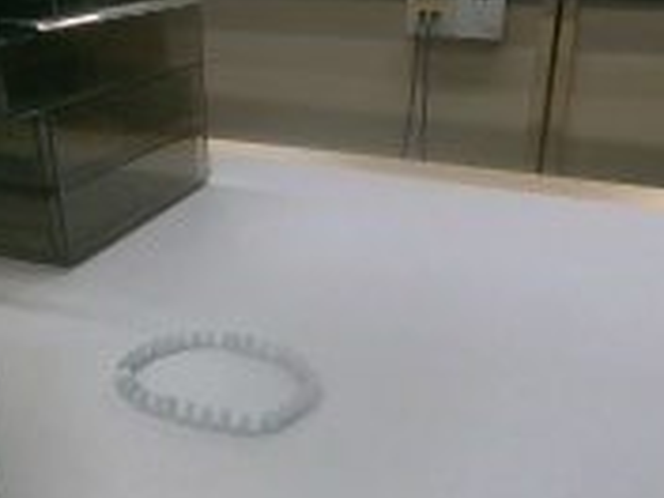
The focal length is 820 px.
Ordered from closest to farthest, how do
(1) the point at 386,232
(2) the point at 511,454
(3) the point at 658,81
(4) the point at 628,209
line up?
(2) the point at 511,454
(1) the point at 386,232
(4) the point at 628,209
(3) the point at 658,81

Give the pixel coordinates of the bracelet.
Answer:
[220,382]

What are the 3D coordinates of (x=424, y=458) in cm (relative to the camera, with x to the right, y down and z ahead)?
(2.7, 6.1, 23.7)

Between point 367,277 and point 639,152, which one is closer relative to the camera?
point 367,277

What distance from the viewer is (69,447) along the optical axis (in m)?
0.24

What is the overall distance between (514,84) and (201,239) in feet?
3.92

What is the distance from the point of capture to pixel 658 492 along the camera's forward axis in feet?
0.74

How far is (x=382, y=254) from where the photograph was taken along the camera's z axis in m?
0.38

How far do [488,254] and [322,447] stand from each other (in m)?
0.16

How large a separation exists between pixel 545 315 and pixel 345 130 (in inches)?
52.41

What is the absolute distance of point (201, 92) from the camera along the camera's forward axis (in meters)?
0.45

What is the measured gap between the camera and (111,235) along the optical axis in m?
0.39

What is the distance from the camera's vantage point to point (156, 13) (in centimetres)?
39.6

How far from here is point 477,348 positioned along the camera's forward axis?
297 millimetres

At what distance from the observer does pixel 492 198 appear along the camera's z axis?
444 mm

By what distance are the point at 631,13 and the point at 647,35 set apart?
45 millimetres

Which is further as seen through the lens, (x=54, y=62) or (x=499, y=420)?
(x=54, y=62)

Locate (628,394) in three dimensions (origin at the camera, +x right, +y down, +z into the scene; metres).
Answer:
(0.097, 0.048, 0.270)
